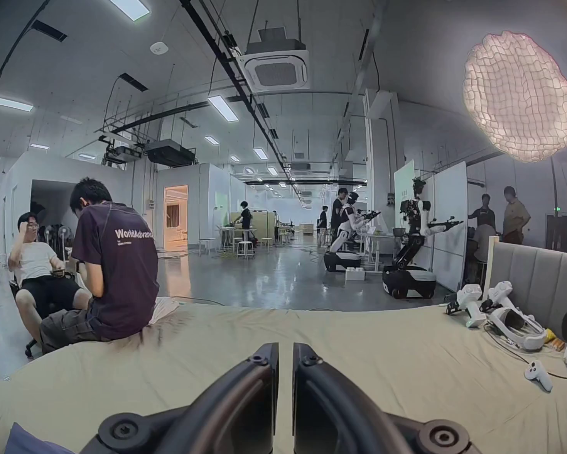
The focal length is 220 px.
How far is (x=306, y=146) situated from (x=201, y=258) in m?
5.652

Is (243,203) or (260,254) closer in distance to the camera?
(260,254)

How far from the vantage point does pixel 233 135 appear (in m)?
7.164

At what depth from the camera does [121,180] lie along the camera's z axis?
592.4 cm

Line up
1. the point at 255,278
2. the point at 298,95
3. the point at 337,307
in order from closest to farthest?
the point at 337,307 < the point at 255,278 < the point at 298,95

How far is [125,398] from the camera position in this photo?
0.319m

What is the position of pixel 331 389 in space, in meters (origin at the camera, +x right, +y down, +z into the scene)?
(0.017, 0.057, 0.061)

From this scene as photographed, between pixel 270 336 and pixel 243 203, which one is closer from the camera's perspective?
pixel 270 336

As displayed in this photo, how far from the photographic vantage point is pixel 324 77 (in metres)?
4.931

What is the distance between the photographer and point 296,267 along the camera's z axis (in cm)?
445.9

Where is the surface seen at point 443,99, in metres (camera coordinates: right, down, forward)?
(4.606, -3.966, 4.644)

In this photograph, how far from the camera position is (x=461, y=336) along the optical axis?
58.2cm

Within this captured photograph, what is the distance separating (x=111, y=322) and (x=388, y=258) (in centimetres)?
458.4

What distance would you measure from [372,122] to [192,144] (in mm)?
5753

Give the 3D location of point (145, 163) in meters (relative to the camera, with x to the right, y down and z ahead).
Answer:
(-4.631, -2.267, 6.332)

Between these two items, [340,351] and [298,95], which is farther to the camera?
[298,95]

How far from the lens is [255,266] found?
4514mm

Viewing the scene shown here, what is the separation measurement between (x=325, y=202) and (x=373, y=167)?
2.064 m

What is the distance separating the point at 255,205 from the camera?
7603mm

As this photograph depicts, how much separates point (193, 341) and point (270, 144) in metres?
7.101

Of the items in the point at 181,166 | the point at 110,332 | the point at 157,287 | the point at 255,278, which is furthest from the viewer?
the point at 181,166

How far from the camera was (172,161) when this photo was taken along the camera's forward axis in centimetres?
646.7

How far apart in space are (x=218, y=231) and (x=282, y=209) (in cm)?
227.9
